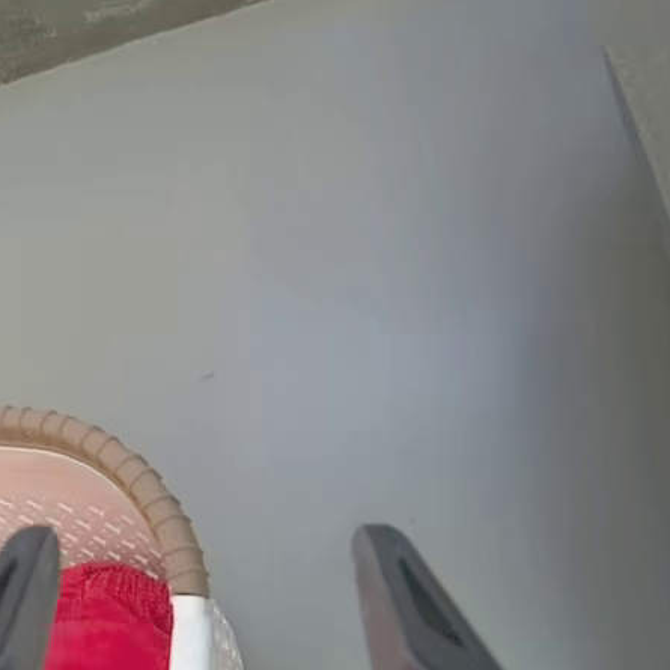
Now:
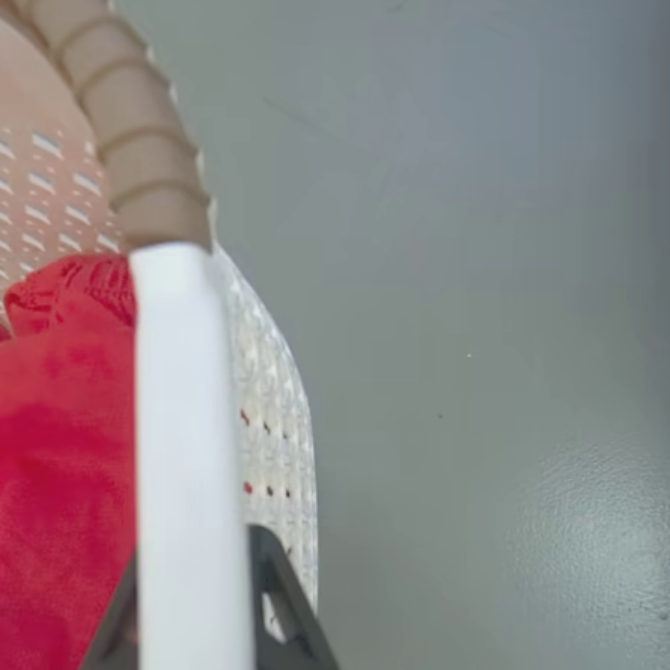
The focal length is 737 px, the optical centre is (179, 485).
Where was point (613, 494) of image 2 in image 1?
out of view
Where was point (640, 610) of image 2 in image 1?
out of view
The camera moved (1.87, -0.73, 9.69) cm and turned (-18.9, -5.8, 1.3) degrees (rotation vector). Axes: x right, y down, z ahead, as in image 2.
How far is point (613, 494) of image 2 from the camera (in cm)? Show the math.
Same point in image 1: out of view, so can't triangulate
Depth by eye ≈ 20.7 cm
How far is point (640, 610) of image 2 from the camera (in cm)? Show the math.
Same point in image 1: out of view, so can't triangulate
Depth by eye ≈ 20.6 cm
